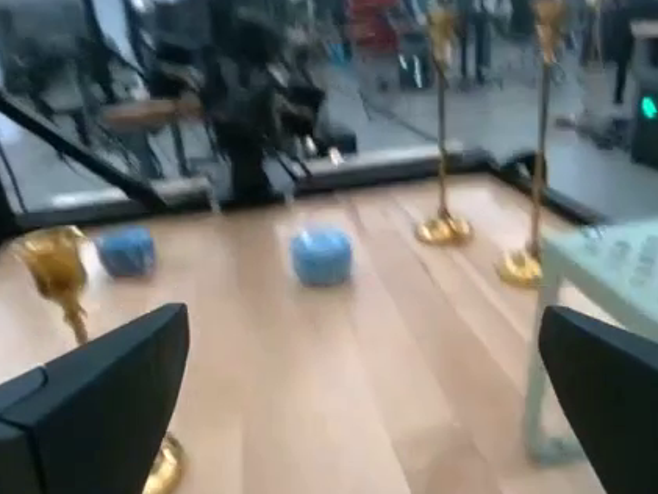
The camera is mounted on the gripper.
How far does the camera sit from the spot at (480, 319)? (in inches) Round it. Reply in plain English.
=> The estimated depth of the spot at (480, 319) from the camera is 17 inches.
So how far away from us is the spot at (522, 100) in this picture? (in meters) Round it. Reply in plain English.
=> The distance from the camera to the spot at (522, 100) is 4.80 meters.
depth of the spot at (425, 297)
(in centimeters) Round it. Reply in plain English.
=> The spot at (425, 297) has a depth from the camera of 47 centimeters.
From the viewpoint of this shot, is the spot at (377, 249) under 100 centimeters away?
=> yes
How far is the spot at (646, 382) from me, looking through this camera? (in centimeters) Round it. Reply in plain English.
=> The depth of the spot at (646, 382) is 8 centimeters.
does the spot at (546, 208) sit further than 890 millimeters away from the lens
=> no
